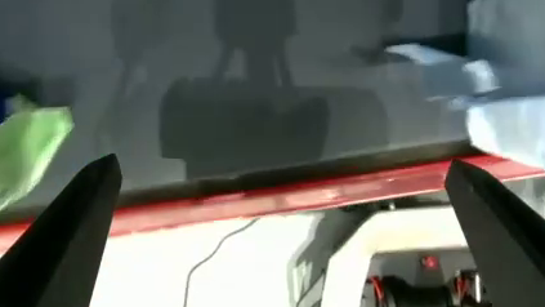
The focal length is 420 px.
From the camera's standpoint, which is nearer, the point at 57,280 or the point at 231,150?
the point at 57,280

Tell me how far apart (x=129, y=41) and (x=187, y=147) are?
0.060 metres

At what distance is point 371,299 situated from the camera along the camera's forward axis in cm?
98.6

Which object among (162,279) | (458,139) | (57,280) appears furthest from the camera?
(162,279)

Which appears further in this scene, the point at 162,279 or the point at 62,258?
the point at 162,279

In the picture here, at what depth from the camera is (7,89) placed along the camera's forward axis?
0.215 meters

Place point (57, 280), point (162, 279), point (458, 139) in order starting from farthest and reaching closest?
point (162, 279) > point (458, 139) > point (57, 280)

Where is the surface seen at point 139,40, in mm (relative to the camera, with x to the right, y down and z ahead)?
(-67, -56, 214)

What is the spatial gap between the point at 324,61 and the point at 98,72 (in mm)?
114

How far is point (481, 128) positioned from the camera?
0.197 metres

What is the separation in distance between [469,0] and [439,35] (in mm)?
20

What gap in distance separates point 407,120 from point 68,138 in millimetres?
173

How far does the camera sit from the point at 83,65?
215 mm

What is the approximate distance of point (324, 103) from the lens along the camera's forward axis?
0.215 meters

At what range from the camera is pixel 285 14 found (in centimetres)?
21.4

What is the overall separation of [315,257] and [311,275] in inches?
1.97

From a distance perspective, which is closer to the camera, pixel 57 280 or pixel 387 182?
pixel 57 280

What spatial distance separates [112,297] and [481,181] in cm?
124.5

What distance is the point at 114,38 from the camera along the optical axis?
0.215m

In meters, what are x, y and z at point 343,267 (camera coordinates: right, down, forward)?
(0.160, 0.261, 0.955)

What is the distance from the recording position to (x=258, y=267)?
3.829ft

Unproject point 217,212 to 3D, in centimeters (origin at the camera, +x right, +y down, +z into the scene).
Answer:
(-2.9, 3.1, 21.8)

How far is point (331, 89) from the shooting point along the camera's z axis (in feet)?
0.703
